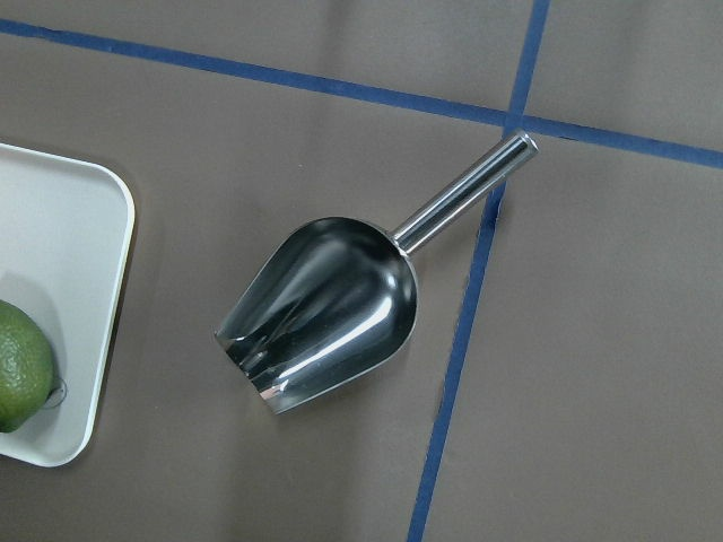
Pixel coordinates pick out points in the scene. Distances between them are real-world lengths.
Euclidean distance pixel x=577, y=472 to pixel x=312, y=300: 0.21 m.
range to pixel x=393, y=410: 0.36 m.
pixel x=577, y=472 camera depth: 0.35 m.
